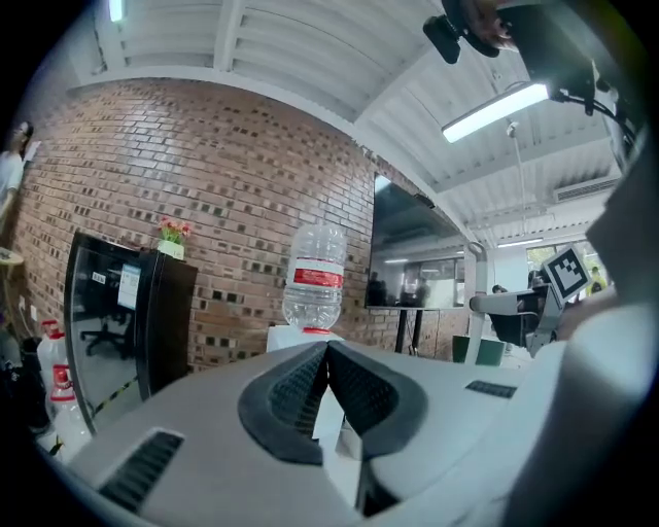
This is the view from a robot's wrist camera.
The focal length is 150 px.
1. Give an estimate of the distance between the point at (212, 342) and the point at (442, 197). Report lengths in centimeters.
roughly 352.9 centimeters
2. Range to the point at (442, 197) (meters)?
roughly 2.371 meters
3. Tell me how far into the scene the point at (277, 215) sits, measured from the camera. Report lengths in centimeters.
roughly 88.9 centimeters
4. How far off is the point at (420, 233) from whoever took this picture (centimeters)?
roughly 92.4 centimeters
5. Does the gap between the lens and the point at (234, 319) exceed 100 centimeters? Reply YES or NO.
NO
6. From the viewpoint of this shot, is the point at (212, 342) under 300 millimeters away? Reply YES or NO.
NO
